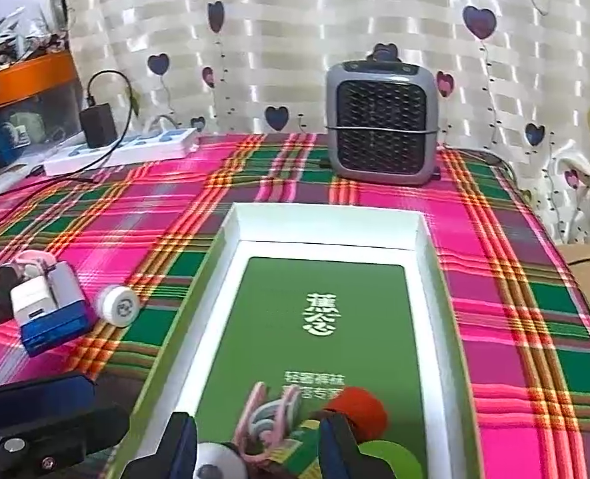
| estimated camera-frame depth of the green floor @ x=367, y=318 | 9.9 inches |
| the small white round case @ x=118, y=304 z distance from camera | 9.7 inches |
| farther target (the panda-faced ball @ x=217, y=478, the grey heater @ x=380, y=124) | the grey heater |
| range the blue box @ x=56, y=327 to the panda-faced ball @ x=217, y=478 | 6.7 inches |
